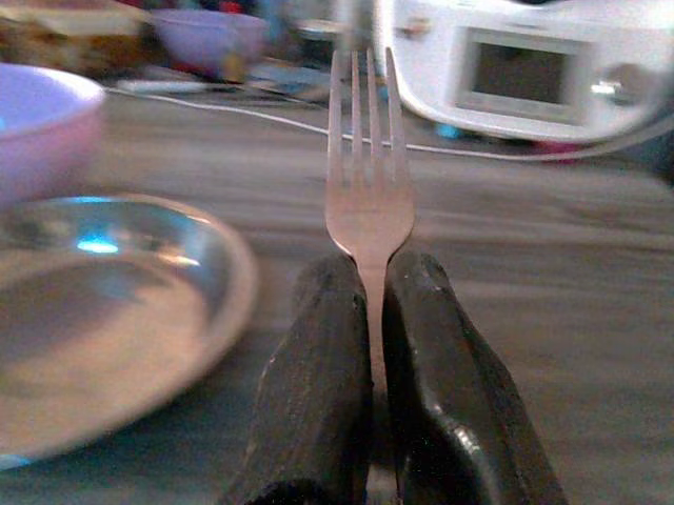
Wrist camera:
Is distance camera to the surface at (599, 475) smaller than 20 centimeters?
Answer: Yes.
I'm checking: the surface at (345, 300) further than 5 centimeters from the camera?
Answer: Yes.
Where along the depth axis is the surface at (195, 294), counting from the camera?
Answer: 18.6 centimeters.
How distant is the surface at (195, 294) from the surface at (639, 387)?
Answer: 18.8 centimeters.
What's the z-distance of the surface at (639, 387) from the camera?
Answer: 17.1 centimeters.
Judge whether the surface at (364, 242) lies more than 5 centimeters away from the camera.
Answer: Yes.
